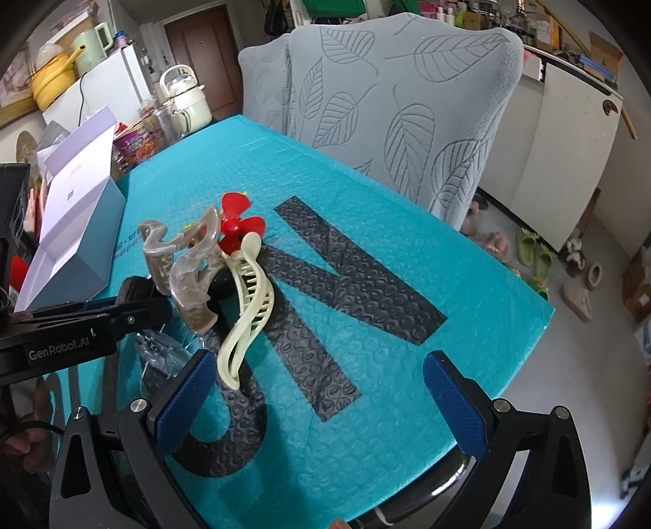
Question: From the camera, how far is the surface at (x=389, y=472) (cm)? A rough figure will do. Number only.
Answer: 9

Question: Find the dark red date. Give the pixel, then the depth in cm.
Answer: No dark red date in view

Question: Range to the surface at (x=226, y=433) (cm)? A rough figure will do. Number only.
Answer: 12

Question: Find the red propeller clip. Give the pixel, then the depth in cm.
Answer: (x=235, y=228), 18 cm

